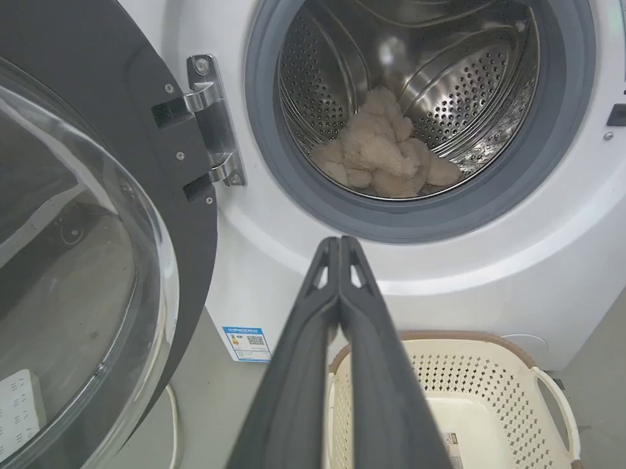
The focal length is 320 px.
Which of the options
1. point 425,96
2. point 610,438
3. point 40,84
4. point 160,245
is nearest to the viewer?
point 40,84

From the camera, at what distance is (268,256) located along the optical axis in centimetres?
43.8

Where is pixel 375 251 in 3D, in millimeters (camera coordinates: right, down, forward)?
(83, 23, 427)

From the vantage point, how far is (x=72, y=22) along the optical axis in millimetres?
208

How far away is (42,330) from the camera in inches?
10.80

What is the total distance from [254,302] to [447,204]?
320mm

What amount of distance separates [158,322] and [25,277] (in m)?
0.10

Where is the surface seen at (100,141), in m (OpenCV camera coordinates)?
(-0.154, -0.068, 0.243)

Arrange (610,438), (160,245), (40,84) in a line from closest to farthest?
(40,84) → (160,245) → (610,438)

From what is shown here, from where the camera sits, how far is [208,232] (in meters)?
0.35

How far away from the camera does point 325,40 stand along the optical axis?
1.957ft

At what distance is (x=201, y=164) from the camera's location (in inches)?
12.70

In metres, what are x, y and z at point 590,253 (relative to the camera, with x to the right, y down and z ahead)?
(0.338, 0.024, 0.348)

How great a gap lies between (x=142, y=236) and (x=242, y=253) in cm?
18.0

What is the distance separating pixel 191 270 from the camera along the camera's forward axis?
348mm

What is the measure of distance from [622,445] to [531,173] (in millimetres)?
492

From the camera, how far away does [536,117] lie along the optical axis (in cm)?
31.6

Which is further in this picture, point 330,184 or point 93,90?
point 330,184

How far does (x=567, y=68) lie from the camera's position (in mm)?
253

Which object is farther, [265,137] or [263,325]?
[263,325]

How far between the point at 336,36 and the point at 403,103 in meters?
0.19

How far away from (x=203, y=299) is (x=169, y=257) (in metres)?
0.13
